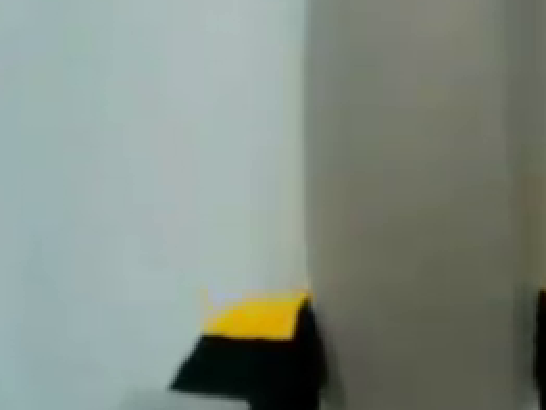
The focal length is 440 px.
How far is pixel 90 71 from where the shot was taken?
0.16m

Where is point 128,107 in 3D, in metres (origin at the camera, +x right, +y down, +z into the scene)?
(-0.055, -0.032, 0.153)

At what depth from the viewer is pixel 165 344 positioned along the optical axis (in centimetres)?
15.7

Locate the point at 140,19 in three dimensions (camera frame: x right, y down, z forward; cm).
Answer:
(-5.4, -6.4, 14.9)

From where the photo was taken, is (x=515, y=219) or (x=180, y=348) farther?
(x=180, y=348)

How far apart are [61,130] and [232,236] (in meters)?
0.09

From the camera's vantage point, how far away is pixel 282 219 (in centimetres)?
13.5

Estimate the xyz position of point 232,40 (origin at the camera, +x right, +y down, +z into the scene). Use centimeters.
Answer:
(-1.5, -5.2, 13.6)

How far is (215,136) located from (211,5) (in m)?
0.04

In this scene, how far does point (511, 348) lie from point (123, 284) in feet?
0.43

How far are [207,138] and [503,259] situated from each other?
96 mm

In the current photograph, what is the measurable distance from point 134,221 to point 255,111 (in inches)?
2.44

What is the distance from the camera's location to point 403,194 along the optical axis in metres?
0.09

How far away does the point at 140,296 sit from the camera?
0.520 feet

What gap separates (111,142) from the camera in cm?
15.7

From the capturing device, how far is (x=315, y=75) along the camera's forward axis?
99 millimetres

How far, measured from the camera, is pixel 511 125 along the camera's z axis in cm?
8.4

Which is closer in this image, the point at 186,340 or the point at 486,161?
the point at 486,161

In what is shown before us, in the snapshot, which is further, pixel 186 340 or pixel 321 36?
pixel 186 340

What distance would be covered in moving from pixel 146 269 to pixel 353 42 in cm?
10.9

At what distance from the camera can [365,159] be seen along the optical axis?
0.308 ft
